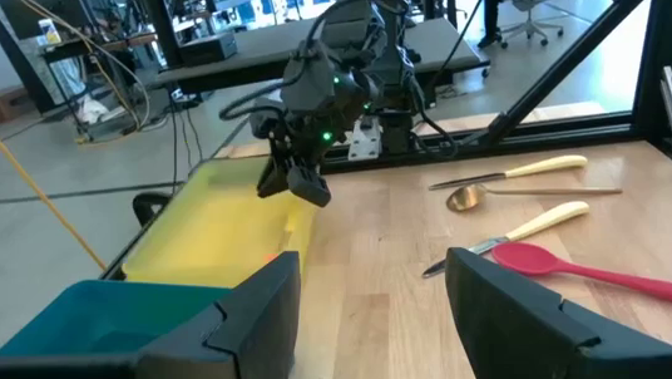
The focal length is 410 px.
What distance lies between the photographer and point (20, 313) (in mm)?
1874

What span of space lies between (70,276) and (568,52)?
2352 millimetres

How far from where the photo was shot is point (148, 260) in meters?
0.545

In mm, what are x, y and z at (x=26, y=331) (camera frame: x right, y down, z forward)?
(-291, 134, 374)

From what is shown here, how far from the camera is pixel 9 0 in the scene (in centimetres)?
374.2

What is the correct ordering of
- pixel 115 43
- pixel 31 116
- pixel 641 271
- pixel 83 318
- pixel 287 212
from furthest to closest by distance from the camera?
1. pixel 31 116
2. pixel 115 43
3. pixel 287 212
4. pixel 83 318
5. pixel 641 271

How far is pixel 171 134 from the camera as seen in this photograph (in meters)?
3.773

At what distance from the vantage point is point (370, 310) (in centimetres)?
40.6

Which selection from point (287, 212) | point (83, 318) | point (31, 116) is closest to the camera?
point (83, 318)

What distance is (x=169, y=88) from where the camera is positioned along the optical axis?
1.042m

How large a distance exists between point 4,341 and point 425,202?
6.709 feet

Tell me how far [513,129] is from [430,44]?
490mm

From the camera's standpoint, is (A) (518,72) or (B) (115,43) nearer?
(A) (518,72)

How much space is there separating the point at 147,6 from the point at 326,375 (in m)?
0.977

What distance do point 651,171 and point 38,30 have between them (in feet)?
16.198

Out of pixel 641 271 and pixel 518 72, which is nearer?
pixel 641 271

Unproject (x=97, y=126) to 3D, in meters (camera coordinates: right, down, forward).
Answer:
(-2.571, -0.680, 4.321)

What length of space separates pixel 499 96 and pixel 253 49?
7.998 feet

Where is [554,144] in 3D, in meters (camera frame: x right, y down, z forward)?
(0.329, -0.067, 0.612)

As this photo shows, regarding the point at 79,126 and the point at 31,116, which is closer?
the point at 79,126

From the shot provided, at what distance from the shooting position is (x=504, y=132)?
2.017 feet

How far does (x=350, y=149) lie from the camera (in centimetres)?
69.8

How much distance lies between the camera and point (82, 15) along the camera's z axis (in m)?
3.919
